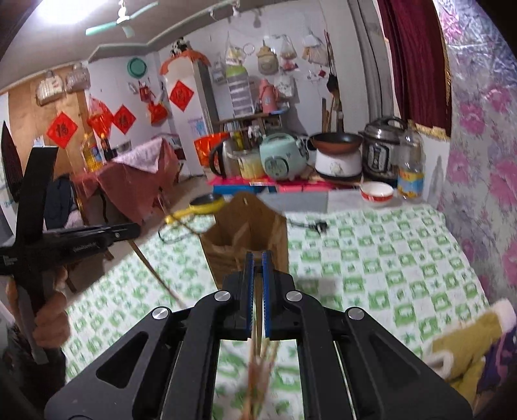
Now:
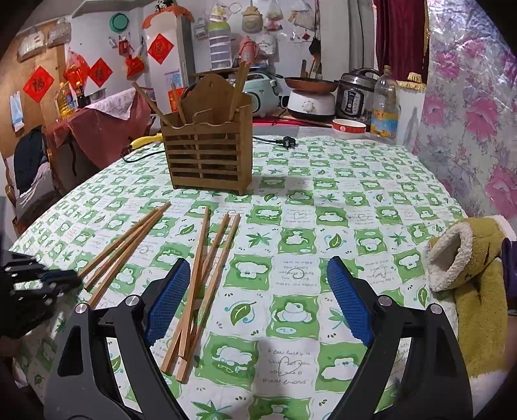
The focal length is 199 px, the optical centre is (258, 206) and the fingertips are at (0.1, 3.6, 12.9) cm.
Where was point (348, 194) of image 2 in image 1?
[372, 295]
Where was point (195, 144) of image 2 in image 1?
[236, 265]
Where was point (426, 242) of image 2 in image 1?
[431, 339]
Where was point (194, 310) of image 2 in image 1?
[252, 404]
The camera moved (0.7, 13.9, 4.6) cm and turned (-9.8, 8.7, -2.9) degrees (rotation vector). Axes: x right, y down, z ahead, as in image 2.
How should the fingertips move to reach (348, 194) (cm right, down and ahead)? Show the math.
In image 1: (372, 295)
Lens distortion: too large to triangulate
Estimated depth: about 30.4 cm
Right of the camera: about 14.8 cm
Down from the camera: about -2.0 cm
Offset = (right, down, depth) - fingertips = (14.8, -2.0, 30.4) - (0.1, 3.6, 12.9) = (14.7, -5.6, 17.5) cm
If I closed now, would that point be between the fingertips? no
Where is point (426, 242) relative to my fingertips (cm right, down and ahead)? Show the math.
In image 1: (431, 339)
Lens distortion: too large to triangulate
Estimated depth: about 19.9 cm
Right of the camera: about 23.2 cm
Down from the camera: about 4.9 cm
Offset = (right, down, depth) - fingertips = (23.2, 4.9, 19.9) - (0.1, 3.6, 12.9) = (23.1, 1.3, 7.0) cm
If I closed now, would that point be between the fingertips? no
